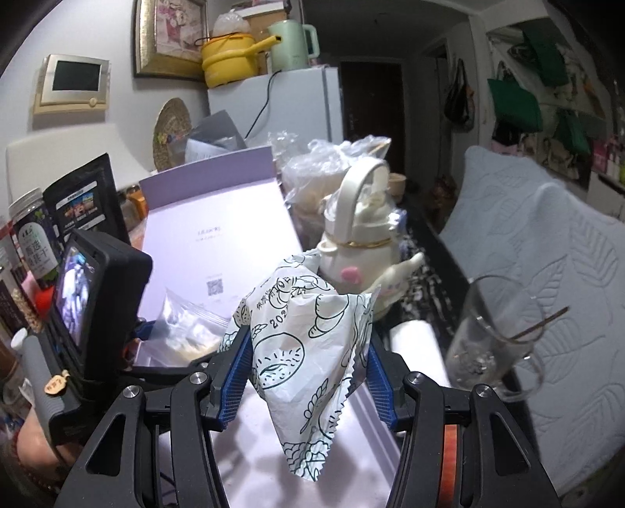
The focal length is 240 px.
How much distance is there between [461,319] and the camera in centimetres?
18.4

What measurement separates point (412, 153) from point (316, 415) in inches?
146.87

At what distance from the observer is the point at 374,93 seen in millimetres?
2725

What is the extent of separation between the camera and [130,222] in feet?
1.328

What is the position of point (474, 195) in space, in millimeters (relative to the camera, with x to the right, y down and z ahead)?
(529, -226, 605)

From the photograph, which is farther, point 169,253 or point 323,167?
point 323,167

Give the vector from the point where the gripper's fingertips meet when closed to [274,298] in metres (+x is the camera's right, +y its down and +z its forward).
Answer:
(-0.016, -0.023, -0.027)

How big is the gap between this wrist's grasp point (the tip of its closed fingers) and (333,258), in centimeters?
13.1

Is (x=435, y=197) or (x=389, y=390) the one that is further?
(x=435, y=197)

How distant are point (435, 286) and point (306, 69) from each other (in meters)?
0.826

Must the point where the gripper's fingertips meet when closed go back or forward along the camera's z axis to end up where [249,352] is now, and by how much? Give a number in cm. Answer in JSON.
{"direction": "back", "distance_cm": 2.6}

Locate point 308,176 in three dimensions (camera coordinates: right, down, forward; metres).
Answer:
(0.001, -0.127, 0.324)

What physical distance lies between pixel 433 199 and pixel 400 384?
8.160 ft

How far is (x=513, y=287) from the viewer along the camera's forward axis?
0.173 metres

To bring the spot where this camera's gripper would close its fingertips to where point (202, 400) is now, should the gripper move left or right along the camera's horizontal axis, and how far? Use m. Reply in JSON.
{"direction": "left", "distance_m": 0.038}

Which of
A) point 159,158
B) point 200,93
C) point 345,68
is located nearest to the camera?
point 159,158

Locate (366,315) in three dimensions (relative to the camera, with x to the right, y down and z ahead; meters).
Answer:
(0.024, 0.020, 0.097)

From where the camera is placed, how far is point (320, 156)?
1.104 ft

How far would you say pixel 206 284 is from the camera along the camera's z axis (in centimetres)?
26.5

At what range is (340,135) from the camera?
796 millimetres

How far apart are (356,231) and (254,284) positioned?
12.8cm

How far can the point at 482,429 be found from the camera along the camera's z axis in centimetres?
4.6

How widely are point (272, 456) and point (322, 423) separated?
0.484ft

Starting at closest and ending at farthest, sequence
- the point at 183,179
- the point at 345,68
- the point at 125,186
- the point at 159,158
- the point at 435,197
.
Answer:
the point at 183,179 → the point at 125,186 → the point at 159,158 → the point at 435,197 → the point at 345,68

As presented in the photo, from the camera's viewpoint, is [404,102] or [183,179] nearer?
[183,179]

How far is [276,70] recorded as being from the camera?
0.678 metres

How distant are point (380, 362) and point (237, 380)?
2.29 inches
